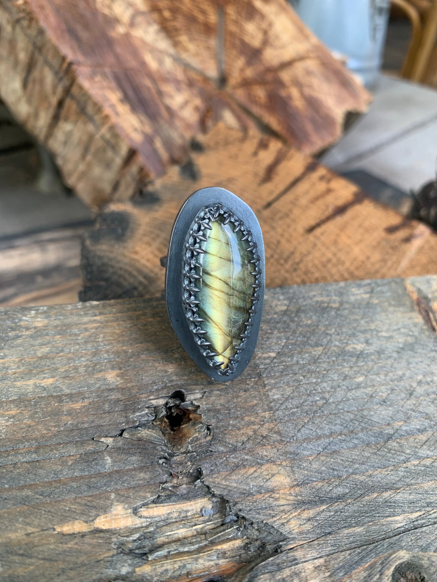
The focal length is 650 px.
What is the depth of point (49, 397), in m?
0.12
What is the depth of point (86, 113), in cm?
17.5
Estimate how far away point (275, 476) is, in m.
0.11
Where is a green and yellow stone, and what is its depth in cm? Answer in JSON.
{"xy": [223, 288], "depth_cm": 13.1}
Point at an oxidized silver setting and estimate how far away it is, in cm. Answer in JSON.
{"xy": [187, 276], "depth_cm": 12.6}
